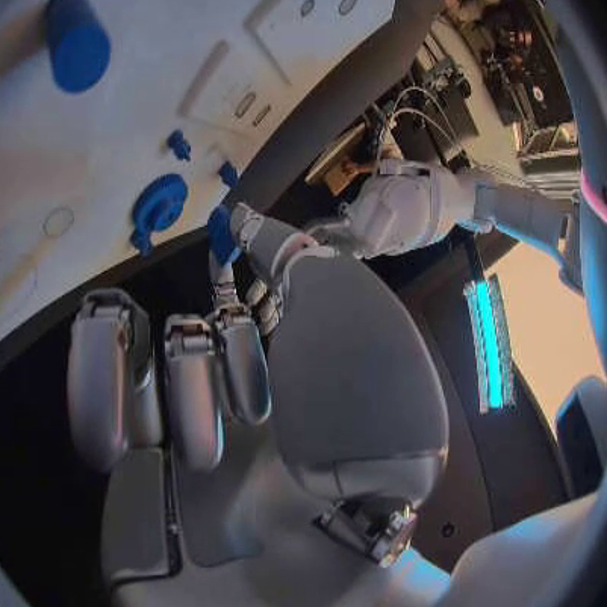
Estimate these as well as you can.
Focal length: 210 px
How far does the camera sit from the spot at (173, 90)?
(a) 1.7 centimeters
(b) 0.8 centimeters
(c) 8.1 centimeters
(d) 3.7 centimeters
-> (c) 8.1 centimeters
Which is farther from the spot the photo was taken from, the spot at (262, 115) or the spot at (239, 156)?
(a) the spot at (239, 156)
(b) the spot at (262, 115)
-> (a) the spot at (239, 156)
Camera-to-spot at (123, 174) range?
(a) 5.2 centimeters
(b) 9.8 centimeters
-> (b) 9.8 centimeters
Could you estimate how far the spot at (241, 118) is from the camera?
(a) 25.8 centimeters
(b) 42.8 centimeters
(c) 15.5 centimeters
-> (c) 15.5 centimeters
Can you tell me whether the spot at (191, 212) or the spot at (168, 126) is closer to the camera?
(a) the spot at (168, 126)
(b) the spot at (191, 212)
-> (a) the spot at (168, 126)
